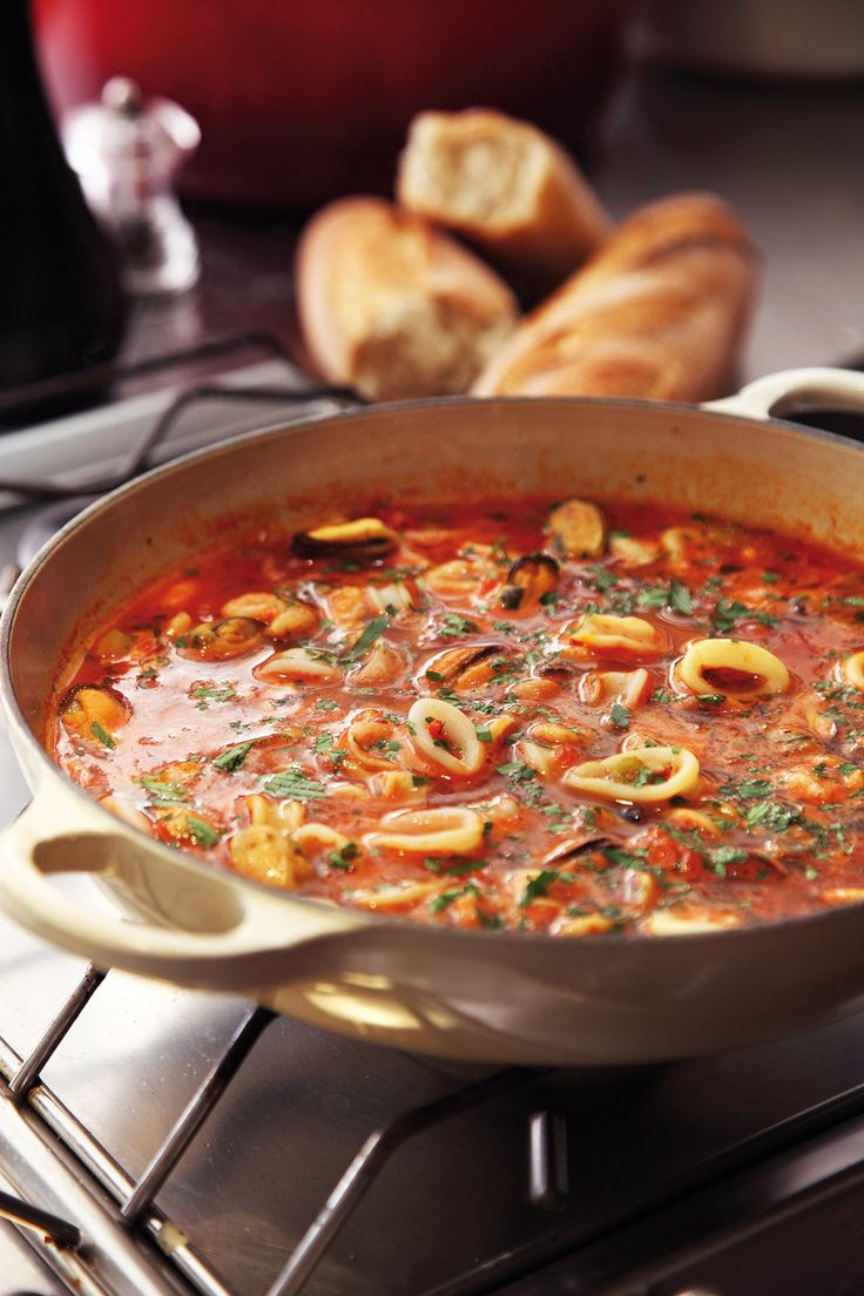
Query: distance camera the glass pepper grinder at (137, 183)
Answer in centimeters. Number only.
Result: 125.9
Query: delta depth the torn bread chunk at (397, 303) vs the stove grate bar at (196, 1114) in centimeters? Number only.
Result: 42.1
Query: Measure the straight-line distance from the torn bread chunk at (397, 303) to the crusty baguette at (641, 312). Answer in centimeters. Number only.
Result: 11.8
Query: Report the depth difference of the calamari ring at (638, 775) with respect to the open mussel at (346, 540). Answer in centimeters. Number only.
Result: -11.9
